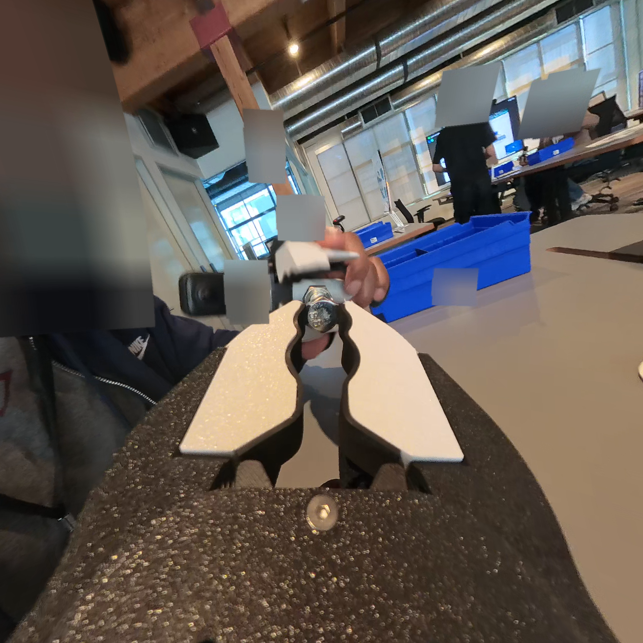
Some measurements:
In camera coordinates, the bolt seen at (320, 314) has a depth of 13.5 centimetres.
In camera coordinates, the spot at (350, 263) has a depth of 22.0 centimetres.
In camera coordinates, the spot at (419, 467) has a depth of 6.2 centimetres.
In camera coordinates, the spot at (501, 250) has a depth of 47.3 centimetres.
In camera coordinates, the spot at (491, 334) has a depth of 36.3 centimetres.
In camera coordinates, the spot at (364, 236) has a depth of 197.0 centimetres.
